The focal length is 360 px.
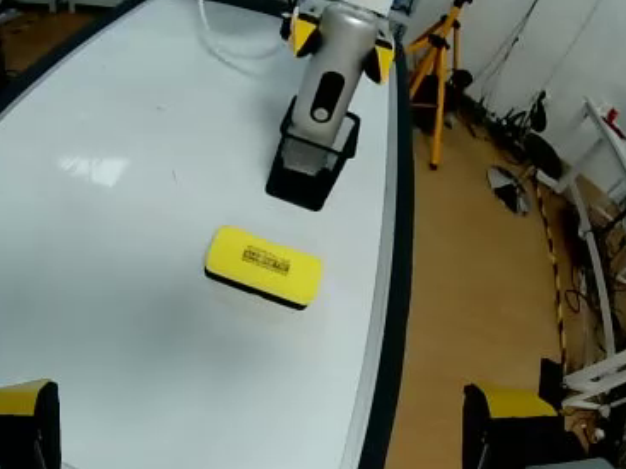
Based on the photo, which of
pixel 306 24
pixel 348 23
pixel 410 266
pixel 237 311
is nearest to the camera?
pixel 348 23

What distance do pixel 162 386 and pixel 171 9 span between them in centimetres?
74.6

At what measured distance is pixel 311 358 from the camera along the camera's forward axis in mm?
327

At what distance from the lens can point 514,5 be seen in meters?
1.785

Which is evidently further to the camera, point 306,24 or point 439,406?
point 439,406

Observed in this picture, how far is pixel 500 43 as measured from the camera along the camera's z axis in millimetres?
2031

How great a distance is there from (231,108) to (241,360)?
0.353 m

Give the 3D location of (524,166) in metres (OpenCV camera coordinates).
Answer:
(1.591, -0.493, 2.314)

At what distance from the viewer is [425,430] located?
1.105 meters

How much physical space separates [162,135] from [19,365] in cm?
32.6

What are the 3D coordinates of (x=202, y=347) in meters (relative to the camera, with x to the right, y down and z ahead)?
(-0.098, 0.102, 0.301)

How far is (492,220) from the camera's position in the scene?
1.817m

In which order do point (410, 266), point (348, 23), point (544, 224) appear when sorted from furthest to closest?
point (544, 224) > point (410, 266) > point (348, 23)

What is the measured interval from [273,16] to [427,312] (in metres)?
1.175

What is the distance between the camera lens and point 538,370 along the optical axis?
137.7cm

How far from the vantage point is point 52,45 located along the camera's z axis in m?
1.606

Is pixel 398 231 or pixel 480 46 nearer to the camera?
pixel 398 231

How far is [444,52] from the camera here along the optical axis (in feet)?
5.447

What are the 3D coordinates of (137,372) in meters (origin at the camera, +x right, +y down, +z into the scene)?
(-0.149, 0.122, 0.269)

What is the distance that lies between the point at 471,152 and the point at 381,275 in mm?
2060

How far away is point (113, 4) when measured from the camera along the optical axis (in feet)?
6.037

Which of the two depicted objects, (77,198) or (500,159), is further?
(500,159)

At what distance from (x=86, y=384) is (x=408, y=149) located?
0.540 metres
